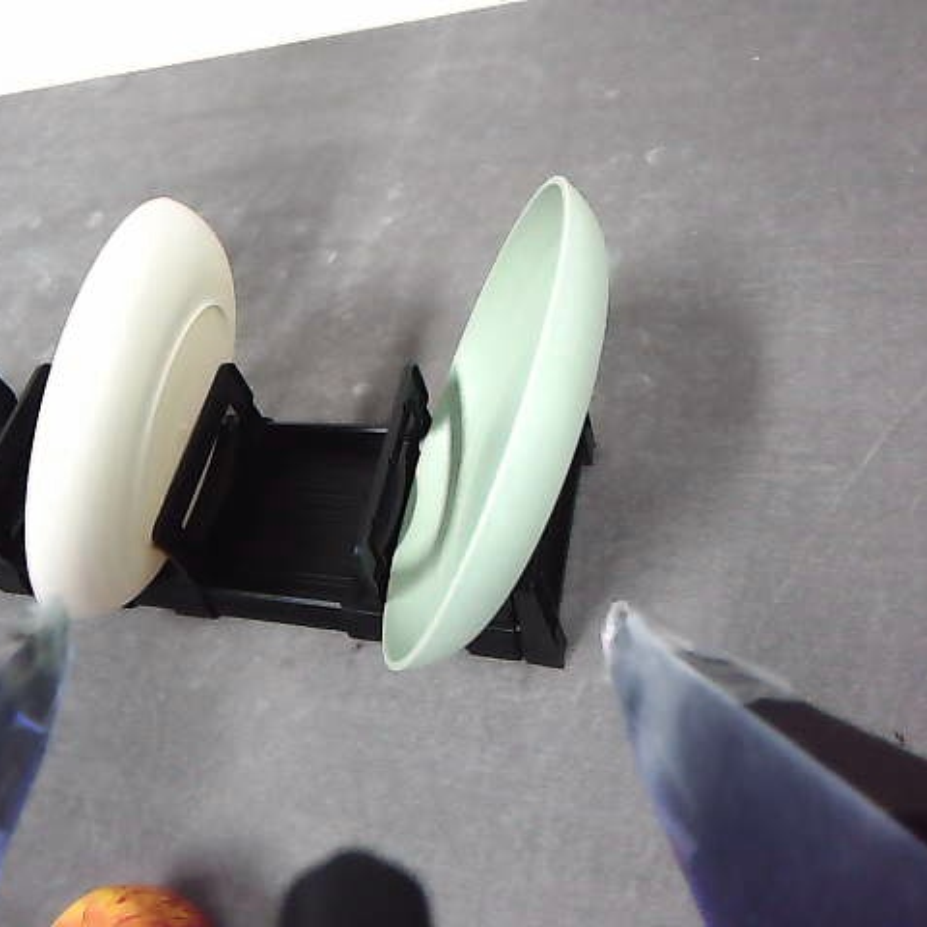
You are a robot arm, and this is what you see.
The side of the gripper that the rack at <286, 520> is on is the left.
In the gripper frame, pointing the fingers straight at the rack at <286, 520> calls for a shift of 2.9 cm left and 12.7 cm down.
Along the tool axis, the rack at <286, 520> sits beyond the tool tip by 31.0 cm.
